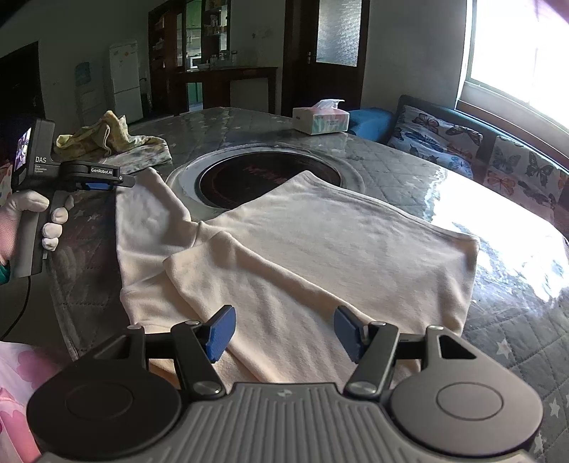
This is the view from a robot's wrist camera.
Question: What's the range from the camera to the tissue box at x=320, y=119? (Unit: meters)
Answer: 0.568 meters, roughly.

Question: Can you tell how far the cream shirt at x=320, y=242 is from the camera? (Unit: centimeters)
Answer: Looks like 27.7 centimeters.

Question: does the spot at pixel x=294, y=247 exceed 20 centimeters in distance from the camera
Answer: yes

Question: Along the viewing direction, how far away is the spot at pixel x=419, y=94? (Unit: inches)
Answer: It's roughly 61.2 inches from the lens.

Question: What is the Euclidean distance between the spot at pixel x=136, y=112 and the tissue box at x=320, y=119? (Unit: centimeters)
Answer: Straight line: 413.6 centimeters.

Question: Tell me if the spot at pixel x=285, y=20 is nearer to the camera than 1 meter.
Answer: no

